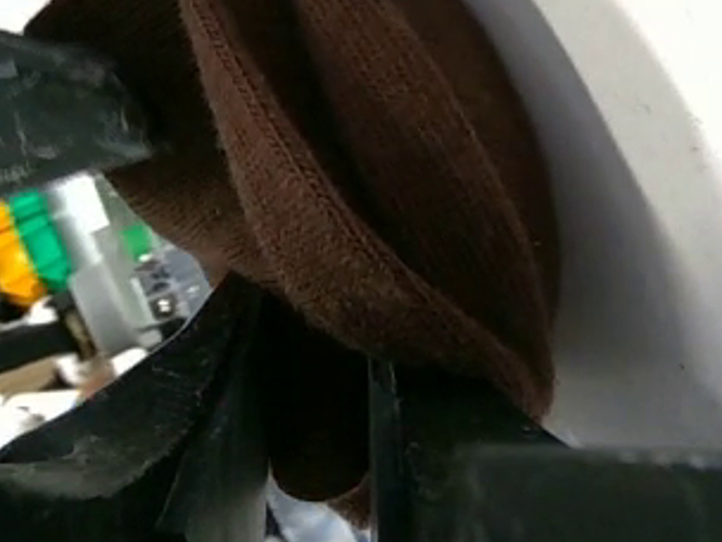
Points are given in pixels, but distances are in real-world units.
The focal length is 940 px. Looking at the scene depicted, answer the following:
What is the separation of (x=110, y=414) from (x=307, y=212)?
0.03 m

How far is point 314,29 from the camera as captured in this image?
0.10 metres

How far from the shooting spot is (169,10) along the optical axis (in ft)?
0.38

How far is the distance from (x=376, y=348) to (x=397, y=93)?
0.088 ft

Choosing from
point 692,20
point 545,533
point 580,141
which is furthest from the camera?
point 580,141

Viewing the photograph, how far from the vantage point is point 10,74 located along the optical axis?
0.10 metres

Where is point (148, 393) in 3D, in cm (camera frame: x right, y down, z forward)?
(-2.0, 1.1, 8.9)

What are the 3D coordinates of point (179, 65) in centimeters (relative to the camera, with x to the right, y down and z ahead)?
(-2.3, -2.6, 11.7)

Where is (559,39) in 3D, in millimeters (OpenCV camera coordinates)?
(19, -22, 88)

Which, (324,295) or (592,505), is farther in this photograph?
(324,295)

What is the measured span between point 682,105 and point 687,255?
0.052ft

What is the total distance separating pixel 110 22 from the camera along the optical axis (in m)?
0.12

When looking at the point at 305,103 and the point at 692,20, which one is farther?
the point at 305,103

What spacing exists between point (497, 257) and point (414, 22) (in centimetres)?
2.7

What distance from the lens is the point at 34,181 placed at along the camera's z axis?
11.5 centimetres

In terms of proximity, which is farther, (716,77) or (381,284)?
(381,284)

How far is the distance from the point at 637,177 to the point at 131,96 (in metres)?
0.06

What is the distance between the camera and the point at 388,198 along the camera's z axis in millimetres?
100

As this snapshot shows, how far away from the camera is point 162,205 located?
0.13 metres

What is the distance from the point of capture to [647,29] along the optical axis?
75 millimetres

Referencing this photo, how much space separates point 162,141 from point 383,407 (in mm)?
54

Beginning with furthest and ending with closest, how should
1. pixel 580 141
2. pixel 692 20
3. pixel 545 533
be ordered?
1. pixel 580 141
2. pixel 692 20
3. pixel 545 533

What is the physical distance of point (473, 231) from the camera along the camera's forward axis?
0.10 meters
